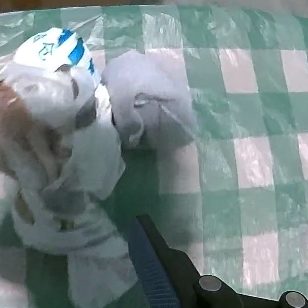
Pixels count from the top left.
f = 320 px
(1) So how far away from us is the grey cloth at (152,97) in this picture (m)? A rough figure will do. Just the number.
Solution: 0.17
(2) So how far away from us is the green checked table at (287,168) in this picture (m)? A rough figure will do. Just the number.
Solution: 0.23
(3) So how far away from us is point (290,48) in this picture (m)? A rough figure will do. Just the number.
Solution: 0.25
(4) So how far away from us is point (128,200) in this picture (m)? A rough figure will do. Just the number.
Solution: 0.21
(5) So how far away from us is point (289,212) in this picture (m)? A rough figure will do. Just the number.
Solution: 0.22
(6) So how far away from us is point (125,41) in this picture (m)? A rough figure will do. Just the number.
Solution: 0.22
